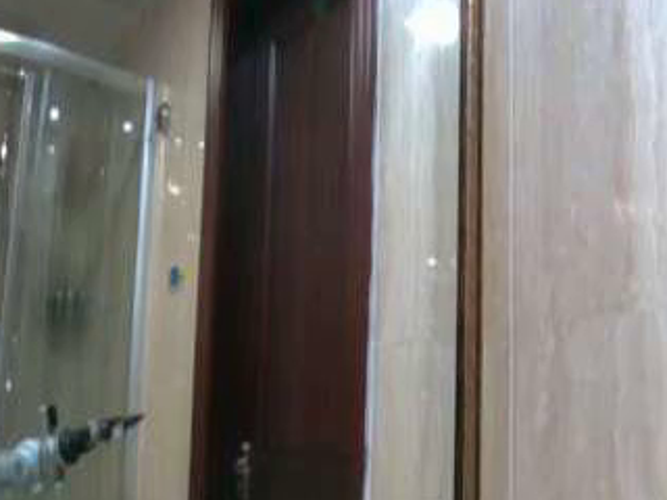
**Question:** Point (424,480) and point (282,111): how much farther off is the second one? Answer in a sentence.
**Answer:** Relative to point (424,480), point (282,111) is further back by 57 centimeters.

**Question:** How far into the scene is point (319,271), counting from the camera? Answer in a sentence.
**Answer:** From the viewpoint of this photo, point (319,271) is 143 centimeters away.

**Question:** Point (347,61) — depth? Answer in a sentence.
**Answer:** The range from the camera to point (347,61) is 148 centimeters.

**Question:** Is point (378,267) less than 64 centimeters from the camera? Write 1 for yes and 0 for no.
**Answer:** 0

**Question:** what's the real distance point (282,111) to point (378,267)
Answer in a sentence.
**Answer:** As the crow flies, point (282,111) to point (378,267) is 52 centimeters.

**Question:** how far apart point (319,271) and point (424,480)
Answer in a sentence.
**Answer:** Point (424,480) lies at a distance from point (319,271) of about 46 centimeters.

**Question:** Report the depth value at point (374,453). Answer in a sentence.
**Answer:** The estimated depth of point (374,453) from the camera is 119 centimeters.

